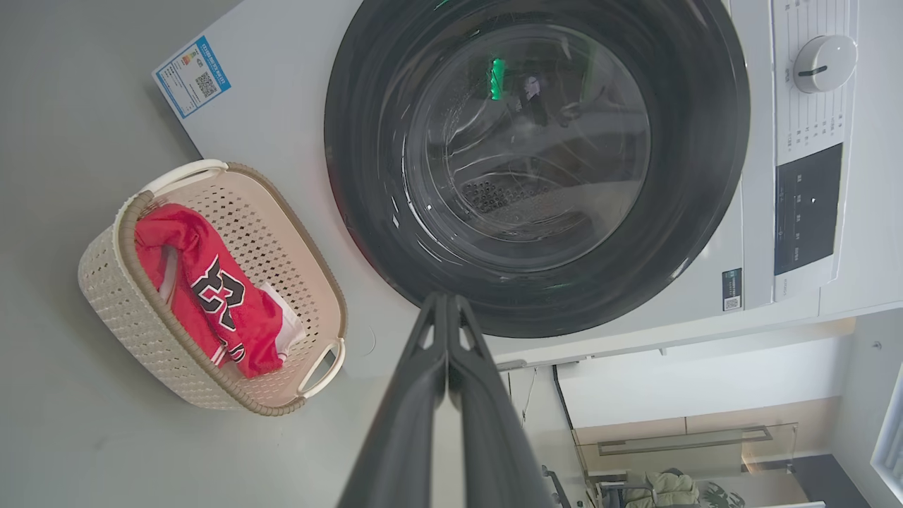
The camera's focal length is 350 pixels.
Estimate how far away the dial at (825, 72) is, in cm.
33.1
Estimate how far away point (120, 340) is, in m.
0.341
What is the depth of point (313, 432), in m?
0.589
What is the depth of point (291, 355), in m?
0.500
